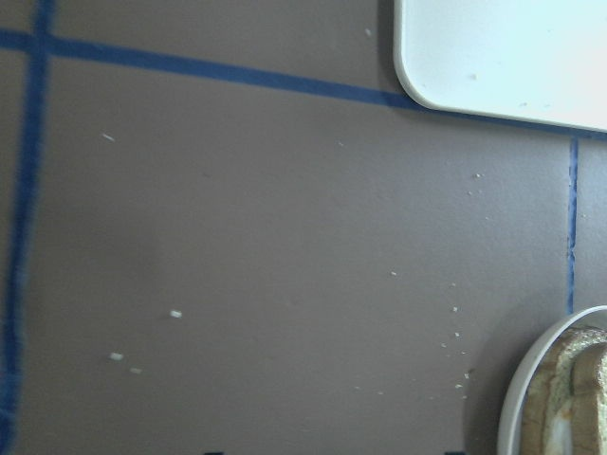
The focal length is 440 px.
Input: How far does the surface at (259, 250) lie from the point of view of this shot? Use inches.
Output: 10.8 inches
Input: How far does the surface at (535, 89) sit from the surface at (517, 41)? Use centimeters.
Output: 4.3 centimeters
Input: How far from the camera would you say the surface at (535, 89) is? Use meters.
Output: 0.375 meters
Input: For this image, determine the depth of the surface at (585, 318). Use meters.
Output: 0.384 meters
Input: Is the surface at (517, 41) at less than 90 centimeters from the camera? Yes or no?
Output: Yes
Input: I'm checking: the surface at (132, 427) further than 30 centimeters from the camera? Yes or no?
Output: No
